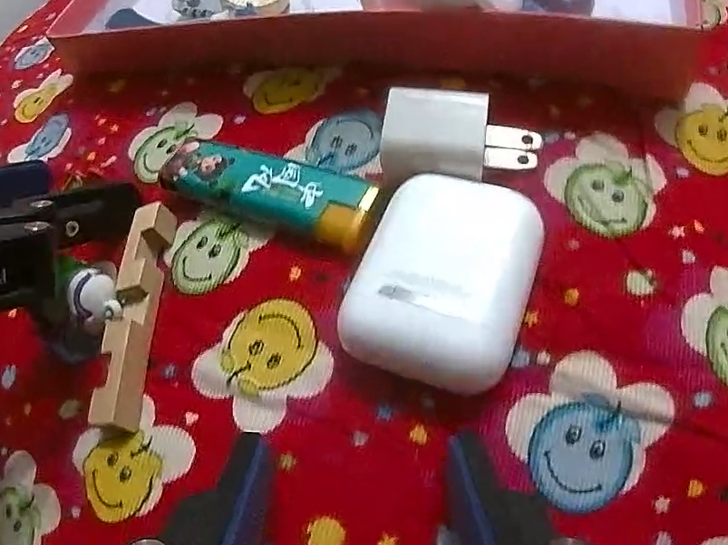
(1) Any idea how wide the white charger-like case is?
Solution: About 4.1cm.
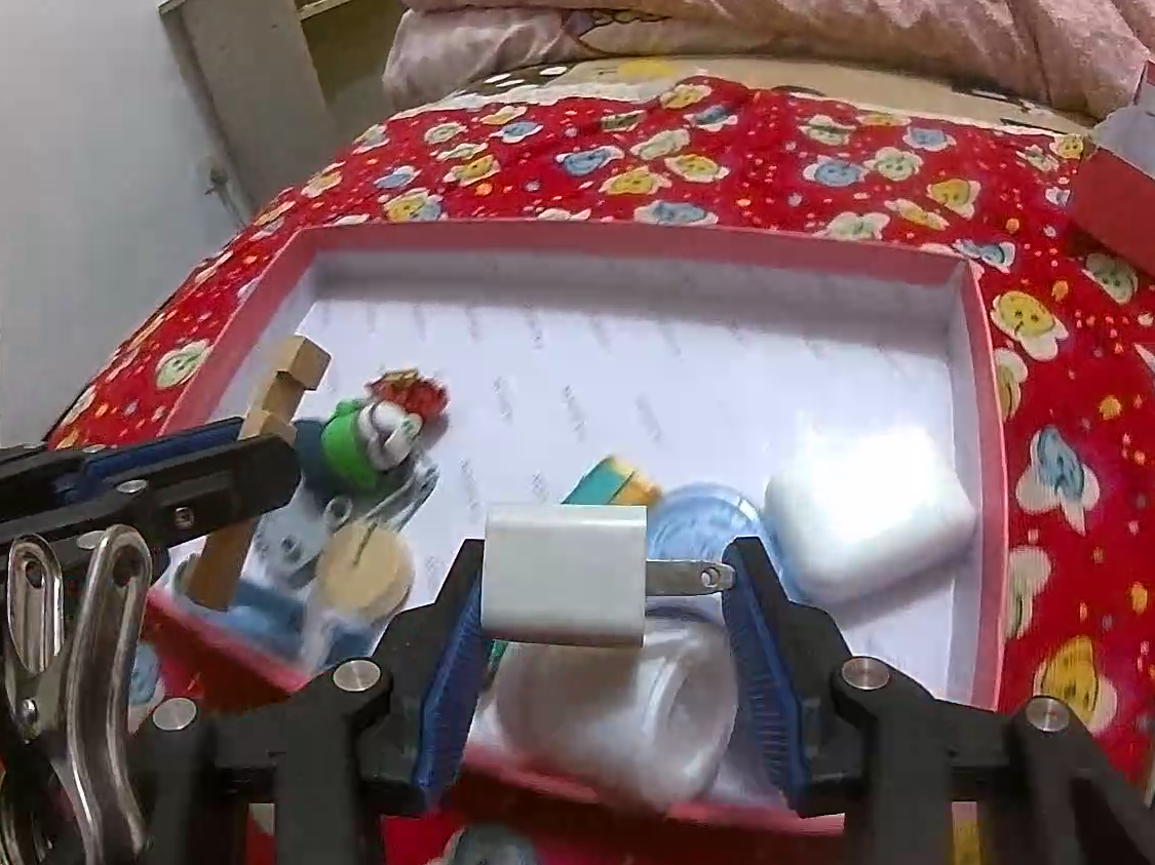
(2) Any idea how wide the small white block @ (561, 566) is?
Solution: About 2.8cm.
